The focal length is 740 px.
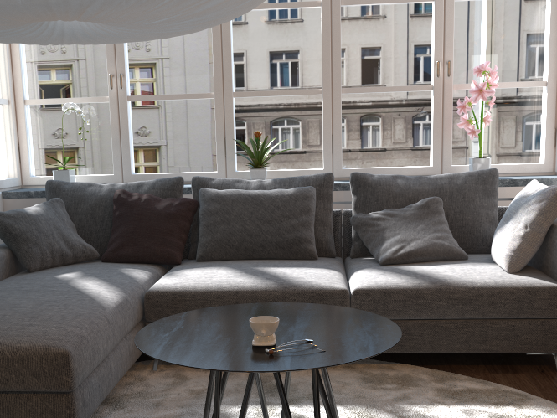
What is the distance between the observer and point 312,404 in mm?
2965

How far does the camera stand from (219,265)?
3.83 meters

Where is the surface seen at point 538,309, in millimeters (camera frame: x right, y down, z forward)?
(1151, 447, 3297)

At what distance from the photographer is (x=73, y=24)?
2.60 meters

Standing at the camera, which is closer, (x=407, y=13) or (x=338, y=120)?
(x=338, y=120)

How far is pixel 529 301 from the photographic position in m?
3.30

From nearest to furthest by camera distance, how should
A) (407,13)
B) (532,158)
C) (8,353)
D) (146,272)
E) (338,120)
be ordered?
(8,353), (146,272), (338,120), (532,158), (407,13)

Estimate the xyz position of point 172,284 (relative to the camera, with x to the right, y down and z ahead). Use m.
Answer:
(-0.50, 0.36, 3.47)

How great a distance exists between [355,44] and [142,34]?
57.1 m

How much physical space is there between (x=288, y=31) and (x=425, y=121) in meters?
12.9

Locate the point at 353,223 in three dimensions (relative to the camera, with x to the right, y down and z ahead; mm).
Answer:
(404, 80, 4049)

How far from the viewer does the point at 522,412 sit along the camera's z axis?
283cm

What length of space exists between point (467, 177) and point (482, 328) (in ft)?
3.72

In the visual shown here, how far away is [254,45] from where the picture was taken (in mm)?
60261

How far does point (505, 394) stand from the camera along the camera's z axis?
3037 millimetres

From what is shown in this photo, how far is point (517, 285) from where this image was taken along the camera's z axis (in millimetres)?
3329

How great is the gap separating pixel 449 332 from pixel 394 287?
32 cm

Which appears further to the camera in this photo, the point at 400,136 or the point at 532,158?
the point at 400,136

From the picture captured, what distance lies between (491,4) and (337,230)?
5212 cm

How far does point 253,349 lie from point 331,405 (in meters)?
0.41

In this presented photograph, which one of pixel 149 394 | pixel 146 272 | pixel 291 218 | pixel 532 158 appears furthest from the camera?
pixel 532 158

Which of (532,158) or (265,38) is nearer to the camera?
(532,158)

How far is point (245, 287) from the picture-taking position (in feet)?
11.2
